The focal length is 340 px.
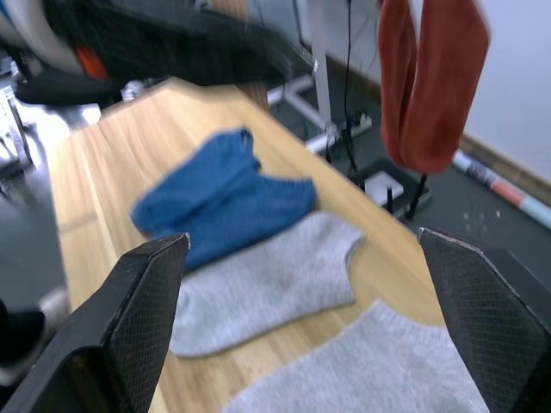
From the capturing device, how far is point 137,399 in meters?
0.066

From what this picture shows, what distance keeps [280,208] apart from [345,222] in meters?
0.069

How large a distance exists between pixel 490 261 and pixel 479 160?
122.2cm

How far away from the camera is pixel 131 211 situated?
0.427 metres

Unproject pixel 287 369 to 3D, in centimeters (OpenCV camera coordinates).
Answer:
(0.9, 12.7, 26.1)

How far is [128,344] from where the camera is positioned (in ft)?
0.209

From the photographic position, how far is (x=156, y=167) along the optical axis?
0.474 m

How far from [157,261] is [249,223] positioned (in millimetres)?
269

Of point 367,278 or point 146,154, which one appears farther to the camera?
point 146,154

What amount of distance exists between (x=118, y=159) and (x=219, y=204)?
0.225 metres

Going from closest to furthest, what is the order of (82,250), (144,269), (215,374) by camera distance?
(144,269)
(215,374)
(82,250)

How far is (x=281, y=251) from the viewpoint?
0.330 m

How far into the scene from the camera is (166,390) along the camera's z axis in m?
0.276

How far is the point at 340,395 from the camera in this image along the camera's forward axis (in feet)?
0.784

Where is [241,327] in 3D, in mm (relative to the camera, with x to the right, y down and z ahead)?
(-30, 104, 290)

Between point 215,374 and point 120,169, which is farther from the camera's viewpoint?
point 120,169

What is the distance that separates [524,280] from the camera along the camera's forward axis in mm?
66

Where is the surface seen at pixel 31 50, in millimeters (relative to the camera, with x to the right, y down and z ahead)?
(-117, -75, 158)

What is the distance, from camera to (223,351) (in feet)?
0.930

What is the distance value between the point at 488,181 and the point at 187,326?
109.2 centimetres

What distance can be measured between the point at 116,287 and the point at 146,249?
0.016 metres

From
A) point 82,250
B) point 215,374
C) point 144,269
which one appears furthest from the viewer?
point 82,250
